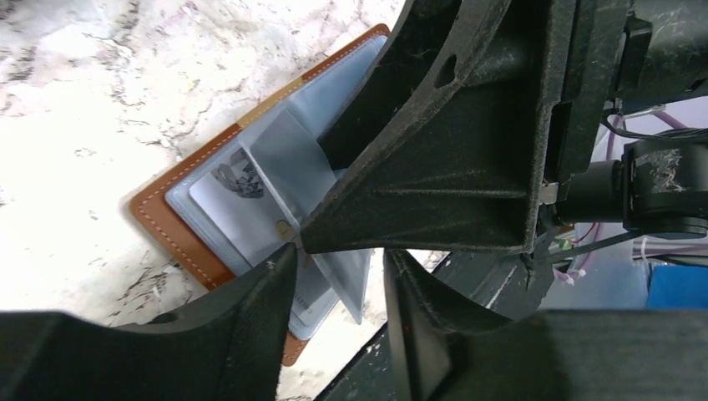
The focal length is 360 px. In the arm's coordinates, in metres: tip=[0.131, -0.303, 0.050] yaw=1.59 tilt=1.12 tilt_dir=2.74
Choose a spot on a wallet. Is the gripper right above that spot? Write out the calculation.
Wallet: at (230, 202)
Spot straight below the gripper: (339, 250)
Offset right in the image ≈ -0.035 m
Offset up in the image ≈ 0.020 m
Image right, in the arm's axes = (cos(yaw), sin(yaw)) = (cos(1.59), sin(1.59)) = (-0.019, 1.000)
Image up, in the arm's axes = (-sin(yaw), cos(yaw)) = (-1.000, -0.019)
Move = offset right × image right + offset up × image up = -0.035 × (-0.019, 1.000) + 0.020 × (-1.000, -0.019) = (-0.019, -0.035) m
New position = tip + move = (0.131, -0.303) + (-0.019, -0.035) = (0.112, -0.338) m
Distance to move = √((-0.019)² + (-0.035)²) = 0.040 m
Lined up (within 0.02 m)? 0.040 ≥ 0.02, so no
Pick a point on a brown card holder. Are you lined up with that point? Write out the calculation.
Brown card holder: at (155, 216)
Spot straight below the gripper: (339, 250)
Offset right in the image ≈ -0.061 m
Offset up in the image ≈ 0.013 m
Image right, in the arm's axes = (cos(yaw), sin(yaw)) = (cos(1.59), sin(1.59)) = (-0.019, 1.000)
Image up, in the arm's axes = (-sin(yaw), cos(yaw)) = (-1.000, -0.019)
Move = offset right × image right + offset up × image up = -0.061 × (-0.019, 1.000) + 0.013 × (-1.000, -0.019) = (-0.012, -0.061) m
New position = tip + move = (0.131, -0.303) + (-0.012, -0.061) = (0.119, -0.364) m
Distance to move = √((-0.012)² + (-0.061)²) = 0.062 m
Lined up (within 0.02 m)? 0.062 ≥ 0.02, so no
